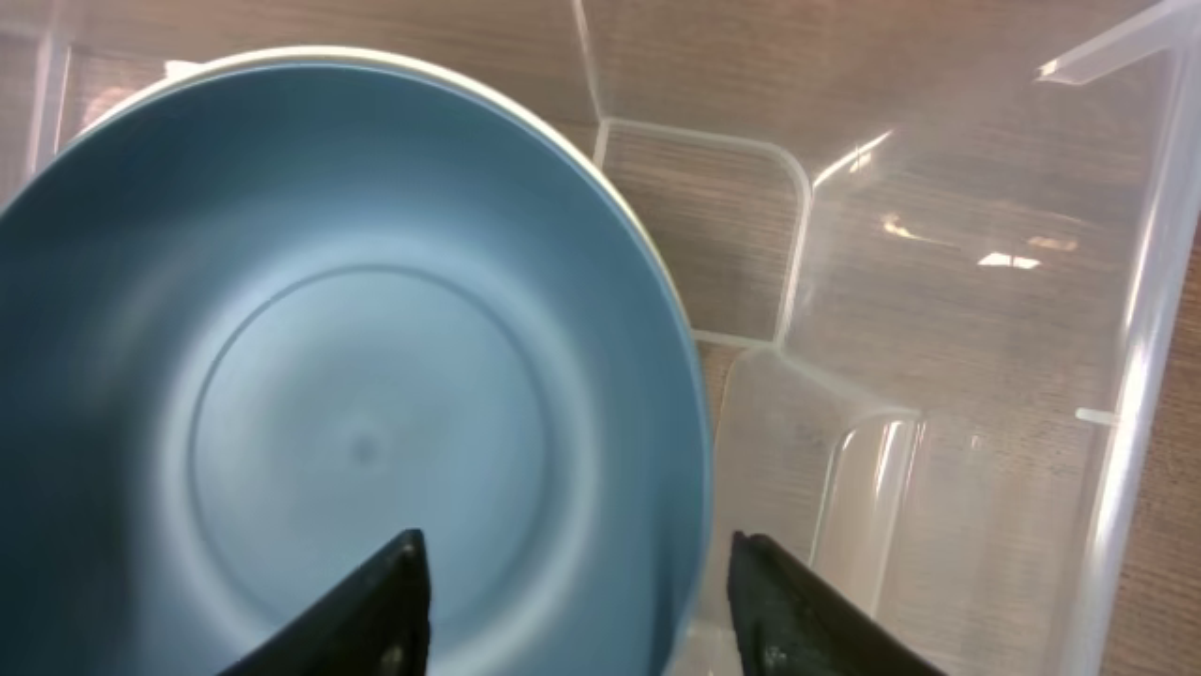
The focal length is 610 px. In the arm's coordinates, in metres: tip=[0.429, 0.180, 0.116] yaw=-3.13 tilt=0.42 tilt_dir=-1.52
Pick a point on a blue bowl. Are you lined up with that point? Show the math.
Blue bowl: pixel (348, 348)
Spot straight below the gripper: (600, 453)
Gap right in the picture ≈ -0.085 m
Gap up in the picture ≈ 0.029 m
Picture right, in the arm's axes = (cos(yaw), sin(yaw)) = (cos(-3.13), sin(-3.13)) = (-1.000, -0.012)
Picture up, in the arm's axes = (-sin(yaw), cos(yaw)) = (0.012, -1.000)
Move = gap right × picture right + gap up × picture up = -0.085 × (-1.000, -0.012) + 0.029 × (0.012, -1.000) = (0.085, -0.028) m
Target = tip + move = (0.429, 0.180) + (0.085, -0.028) = (0.514, 0.152) m
Distance to move = √(0.085² + (-0.028)²) = 0.089 m
Lined up (within 0.02 m)? 0.089 ≥ 0.02, so no
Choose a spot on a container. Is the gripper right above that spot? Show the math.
Container: pixel (903, 168)
Spot straight below the gripper: (600, 453)
Gap right in the picture ≈ 0.107 m
Gap up in the picture ≈ 0.096 m
Picture right, in the arm's axes = (cos(yaw), sin(yaw)) = (cos(-3.13), sin(-3.13)) = (-1.000, -0.012)
Picture up, in the arm's axes = (-sin(yaw), cos(yaw)) = (0.012, -1.000)
Move = gap right × picture right + gap up × picture up = 0.107 × (-1.000, -0.012) + 0.096 × (0.012, -1.000) = (-0.106, -0.097) m
Target = tip + move = (0.429, 0.180) + (-0.106, -0.097) = (0.323, 0.083) m
Distance to move = √((-0.106)² + (-0.097)²) = 0.144 m
Lined up (within 0.02 m)? 0.144 ≥ 0.02, so no
